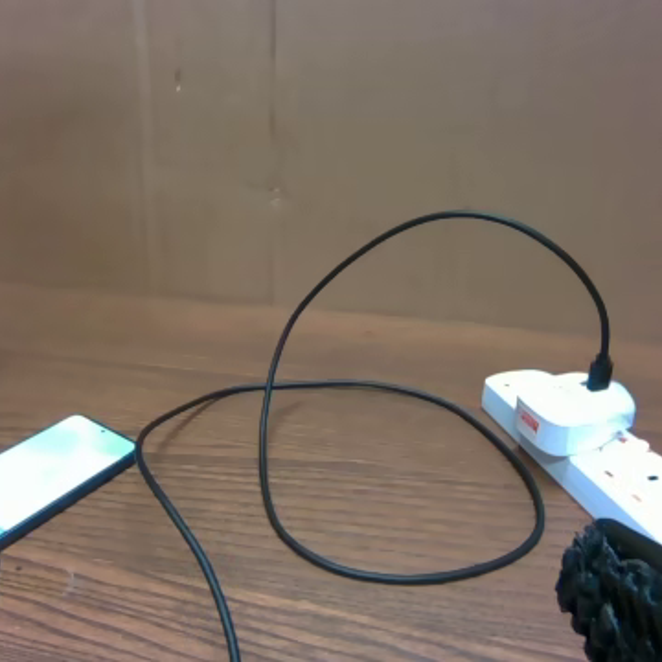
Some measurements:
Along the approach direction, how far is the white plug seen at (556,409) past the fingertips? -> 9.7 in
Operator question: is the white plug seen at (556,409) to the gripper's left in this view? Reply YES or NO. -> NO
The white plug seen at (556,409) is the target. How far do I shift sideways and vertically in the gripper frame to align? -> 6.4 in right and 5.1 in down
